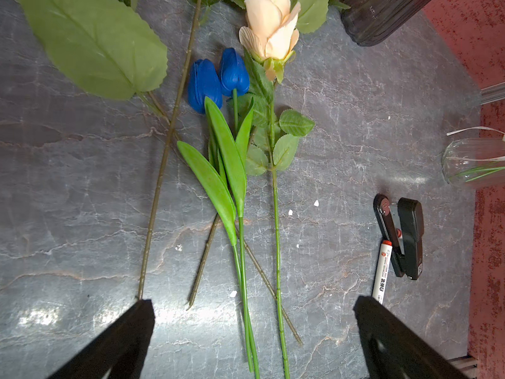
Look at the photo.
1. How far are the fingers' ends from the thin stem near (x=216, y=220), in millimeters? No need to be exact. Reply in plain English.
The gap from the gripper tips to the thin stem near (x=216, y=220) is around 142 millimetres.
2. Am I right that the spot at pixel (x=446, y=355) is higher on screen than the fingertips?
No.
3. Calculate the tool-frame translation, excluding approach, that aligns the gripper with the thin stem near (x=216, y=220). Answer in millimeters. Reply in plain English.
The alignment correction needed for the thin stem near (x=216, y=220) in the gripper's own frame is 41 millimetres to the left and 45 millimetres down.
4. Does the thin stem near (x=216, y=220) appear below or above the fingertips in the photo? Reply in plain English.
The thin stem near (x=216, y=220) appears above the fingertips in the photo.
